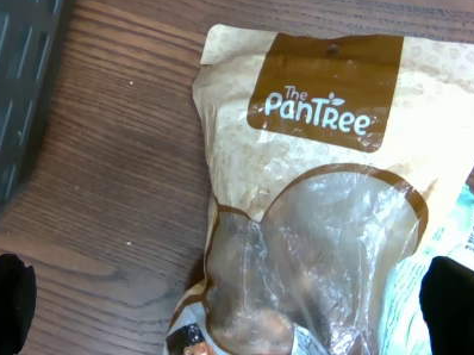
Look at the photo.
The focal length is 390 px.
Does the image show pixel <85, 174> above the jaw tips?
Yes.

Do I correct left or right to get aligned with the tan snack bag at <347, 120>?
I'd say right.

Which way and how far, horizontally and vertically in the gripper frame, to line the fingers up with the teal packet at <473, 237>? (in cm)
Shift 14.6 cm to the right and 7.1 cm down.

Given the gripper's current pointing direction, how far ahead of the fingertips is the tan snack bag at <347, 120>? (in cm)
Roughly 10.9 cm.

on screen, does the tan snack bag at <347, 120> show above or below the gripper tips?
In the photo, the tan snack bag at <347, 120> is above the gripper tips.

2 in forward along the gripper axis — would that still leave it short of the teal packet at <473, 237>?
yes

